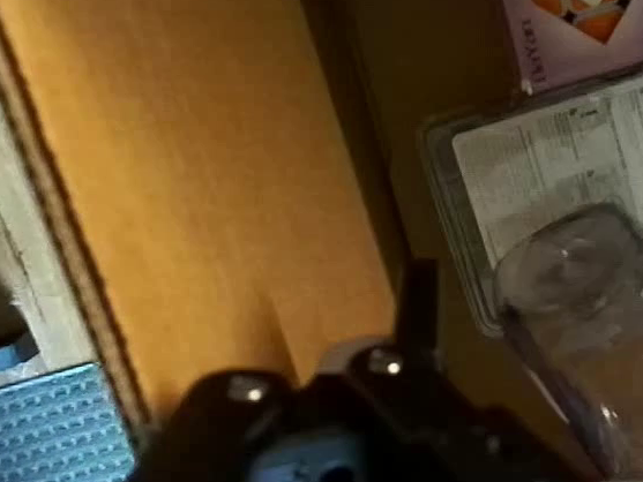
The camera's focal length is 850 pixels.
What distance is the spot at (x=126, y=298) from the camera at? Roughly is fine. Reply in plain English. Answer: From the viewpoint of this photo, the spot at (x=126, y=298) is 12cm away.
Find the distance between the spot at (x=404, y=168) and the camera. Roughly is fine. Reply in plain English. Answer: The camera is separated from the spot at (x=404, y=168) by 35cm.
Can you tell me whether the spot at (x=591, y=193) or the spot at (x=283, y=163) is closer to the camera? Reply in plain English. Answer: Out of the spot at (x=591, y=193) and the spot at (x=283, y=163), closest to the camera is the spot at (x=283, y=163).
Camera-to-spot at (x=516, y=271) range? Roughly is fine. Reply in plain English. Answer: The camera's distance to the spot at (x=516, y=271) comes out to 30cm.
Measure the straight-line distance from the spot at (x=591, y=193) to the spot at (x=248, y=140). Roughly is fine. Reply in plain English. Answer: The spot at (x=591, y=193) and the spot at (x=248, y=140) are 16cm apart.
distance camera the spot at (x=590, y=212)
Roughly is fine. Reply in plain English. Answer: The depth at the spot at (x=590, y=212) is 30cm.
